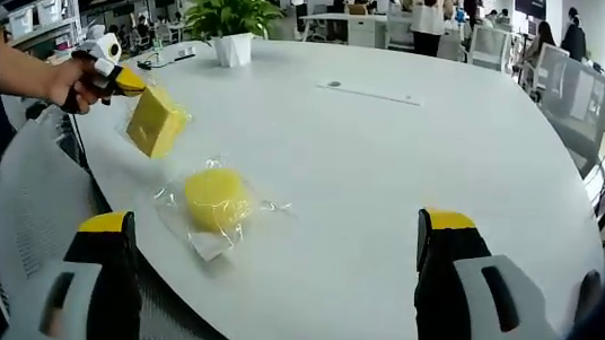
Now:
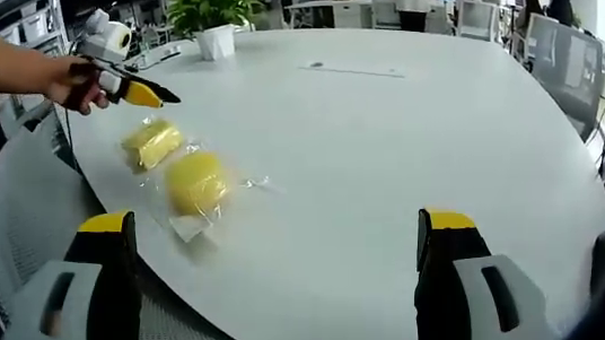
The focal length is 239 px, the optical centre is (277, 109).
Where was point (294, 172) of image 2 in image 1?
[311, 195]
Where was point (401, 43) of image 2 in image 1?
[415, 67]
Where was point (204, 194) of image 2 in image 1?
[225, 213]
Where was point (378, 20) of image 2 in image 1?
[392, 39]
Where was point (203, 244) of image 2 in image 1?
[222, 263]
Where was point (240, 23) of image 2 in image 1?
[261, 33]
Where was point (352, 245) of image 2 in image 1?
[365, 270]
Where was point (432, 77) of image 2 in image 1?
[446, 107]
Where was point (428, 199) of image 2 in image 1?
hidden
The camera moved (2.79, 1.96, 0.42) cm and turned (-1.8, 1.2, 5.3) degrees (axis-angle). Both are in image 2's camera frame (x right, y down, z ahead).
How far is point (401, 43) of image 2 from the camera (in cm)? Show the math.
Match in image 1: (415, 67)
Lens distortion: too large to triangulate
Depth ~ 76.0 cm
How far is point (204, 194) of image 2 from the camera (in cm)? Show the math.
Match in image 1: (225, 213)
Lens distortion: too large to triangulate
Depth ~ 24.0 cm
